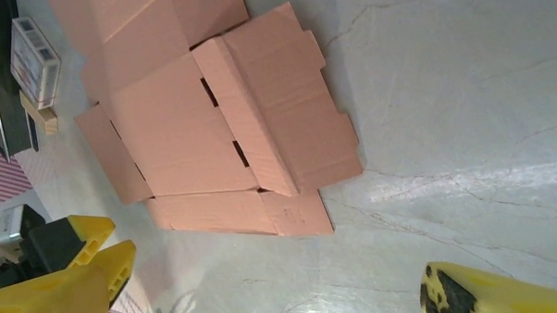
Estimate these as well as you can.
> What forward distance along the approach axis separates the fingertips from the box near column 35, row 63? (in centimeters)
30.4 centimeters
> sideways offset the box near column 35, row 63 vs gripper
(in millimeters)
Left by 232 millimeters
